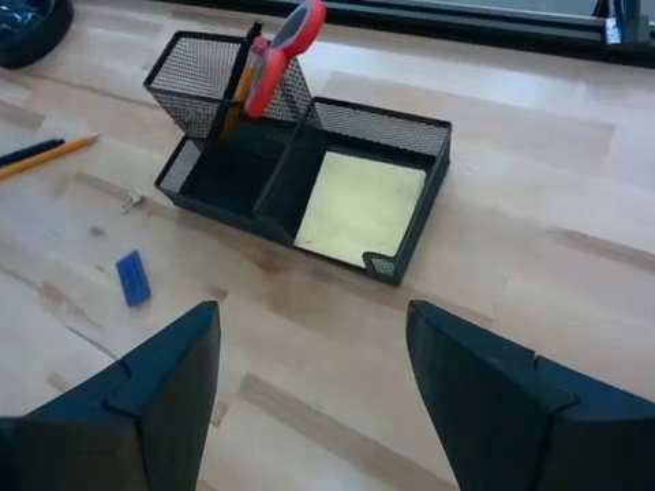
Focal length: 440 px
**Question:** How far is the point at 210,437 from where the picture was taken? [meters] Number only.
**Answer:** 0.30

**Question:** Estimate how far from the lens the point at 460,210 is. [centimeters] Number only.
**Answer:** 33

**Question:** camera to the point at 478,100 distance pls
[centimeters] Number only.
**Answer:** 36

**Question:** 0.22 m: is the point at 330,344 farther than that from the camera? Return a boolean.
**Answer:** True

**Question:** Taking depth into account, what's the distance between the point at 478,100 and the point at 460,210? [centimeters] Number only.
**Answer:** 10

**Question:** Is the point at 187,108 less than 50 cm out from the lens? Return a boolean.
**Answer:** True

